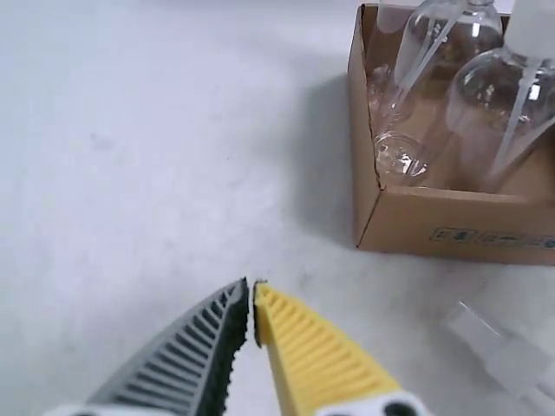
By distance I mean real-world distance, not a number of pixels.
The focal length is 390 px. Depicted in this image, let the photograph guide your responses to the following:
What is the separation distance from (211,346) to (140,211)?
198 mm

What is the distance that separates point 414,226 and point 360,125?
0.270ft

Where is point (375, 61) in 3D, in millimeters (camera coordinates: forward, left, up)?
(336, -83, 127)

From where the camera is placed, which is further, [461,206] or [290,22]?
[290,22]

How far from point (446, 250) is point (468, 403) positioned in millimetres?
89

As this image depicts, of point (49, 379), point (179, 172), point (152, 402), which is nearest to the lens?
point (152, 402)

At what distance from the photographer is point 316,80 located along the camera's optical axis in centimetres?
35.6

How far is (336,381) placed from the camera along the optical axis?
0.090 meters

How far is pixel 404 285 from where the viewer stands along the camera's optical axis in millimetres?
252

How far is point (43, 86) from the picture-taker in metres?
0.341

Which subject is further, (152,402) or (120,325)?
(120,325)

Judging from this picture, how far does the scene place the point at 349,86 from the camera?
337 mm

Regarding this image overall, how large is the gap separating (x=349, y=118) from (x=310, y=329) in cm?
25.5

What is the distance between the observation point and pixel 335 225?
27.4 cm

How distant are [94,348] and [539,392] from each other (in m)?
0.252

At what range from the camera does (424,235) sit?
241 millimetres

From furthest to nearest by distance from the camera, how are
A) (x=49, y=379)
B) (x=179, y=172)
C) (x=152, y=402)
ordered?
1. (x=179, y=172)
2. (x=49, y=379)
3. (x=152, y=402)

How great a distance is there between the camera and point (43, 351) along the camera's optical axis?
0.717 ft

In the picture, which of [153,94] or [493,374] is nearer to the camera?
[493,374]

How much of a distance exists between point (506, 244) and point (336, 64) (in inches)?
8.72

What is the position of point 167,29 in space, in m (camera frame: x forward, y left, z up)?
(0.391, 0.111, 0.179)

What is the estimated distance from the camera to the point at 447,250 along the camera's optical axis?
252 mm

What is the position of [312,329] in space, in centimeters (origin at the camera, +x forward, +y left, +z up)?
(10.9, -0.9, -3.3)
